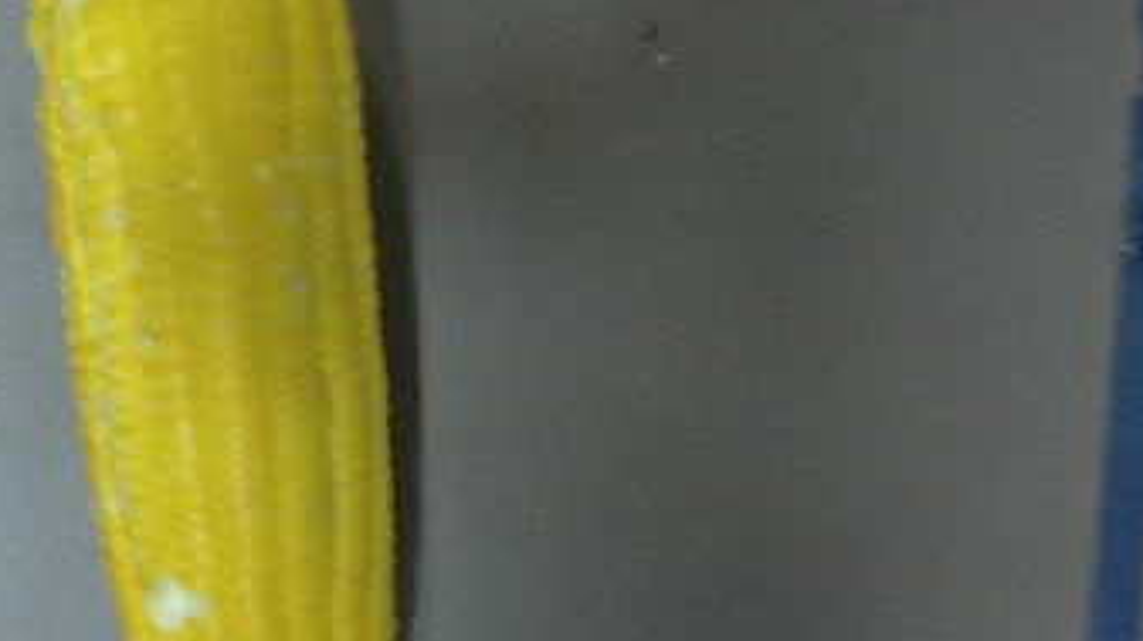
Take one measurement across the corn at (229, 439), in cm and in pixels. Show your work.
True size ≈ 4.7 cm
Opposite edges: (89, 457), (385, 420)
Size in the image = √((385 − 89)² + (457 − 420)²) = 298 px
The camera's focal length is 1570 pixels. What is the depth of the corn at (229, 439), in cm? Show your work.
Distance from the camera = focal length × true size / size in the image = 1570 × 4.7 / 298 = 24.8 cm
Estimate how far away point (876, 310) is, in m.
0.278
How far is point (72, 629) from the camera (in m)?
0.293
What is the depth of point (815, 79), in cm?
26.8
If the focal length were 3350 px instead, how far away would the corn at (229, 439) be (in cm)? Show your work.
Distance from the camera = focal length × true size / size in the image = 3350 × 4.7 / 298 = 52.8 cm
